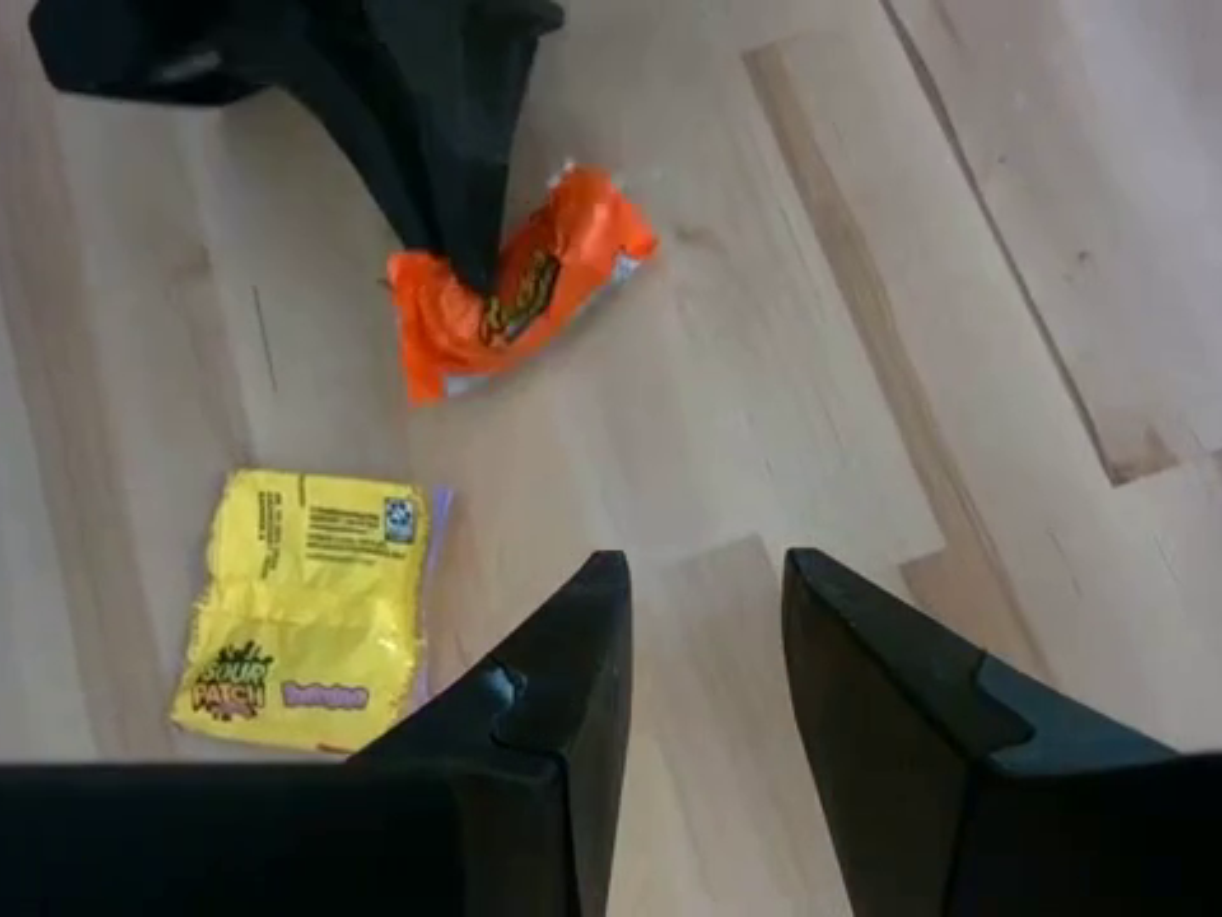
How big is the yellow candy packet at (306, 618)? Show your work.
Physical size ≈ 7.3 cm
Opposite edges: (289, 745), (327, 477)
Apparent size = sqrt((327 - 289)^2 + (745 - 477)^2) = 271 px
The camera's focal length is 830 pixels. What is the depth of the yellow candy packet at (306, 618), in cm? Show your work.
Depth = focal length * physical size / apparent size = 830 * 7.3 / 271 = 22.4 cm
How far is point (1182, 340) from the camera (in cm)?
21.3
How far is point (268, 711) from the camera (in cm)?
22.4
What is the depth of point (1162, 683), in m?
0.200
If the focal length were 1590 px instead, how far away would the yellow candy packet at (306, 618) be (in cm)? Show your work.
Depth = focal length * physical size / apparent size = 1590 * 7.3 / 271 = 42.8 cm
